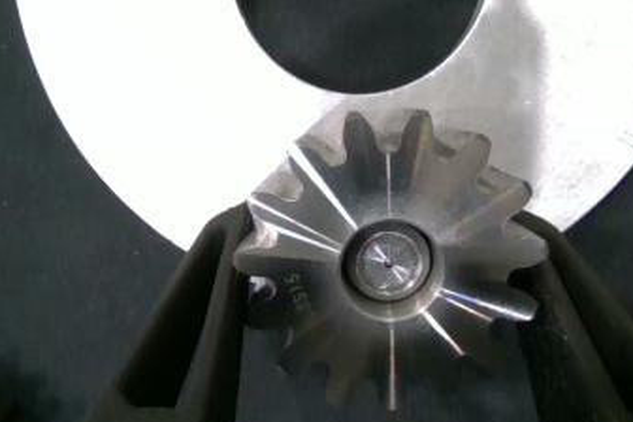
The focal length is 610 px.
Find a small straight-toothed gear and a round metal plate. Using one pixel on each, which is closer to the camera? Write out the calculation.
Small straight-toothed gear: at (387, 245), depth ≈ 10.1 cm
Round metal plate: at (185, 113), depth ≈ 12.7 cm
Depths: 10.1 < 12.7
Answer: small straight-toothed gear
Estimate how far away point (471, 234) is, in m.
0.10
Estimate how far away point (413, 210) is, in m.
0.10
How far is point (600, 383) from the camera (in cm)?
8.2
